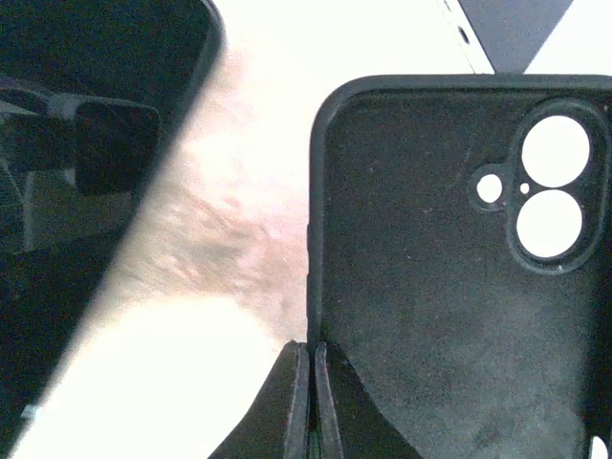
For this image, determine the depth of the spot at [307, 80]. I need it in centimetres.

11.7

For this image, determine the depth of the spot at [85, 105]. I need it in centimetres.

8.3

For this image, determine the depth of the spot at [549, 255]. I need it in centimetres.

9.8

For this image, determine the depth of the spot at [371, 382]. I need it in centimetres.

9.8

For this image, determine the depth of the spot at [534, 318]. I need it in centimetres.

10.0

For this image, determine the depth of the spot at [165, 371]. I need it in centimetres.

11.0

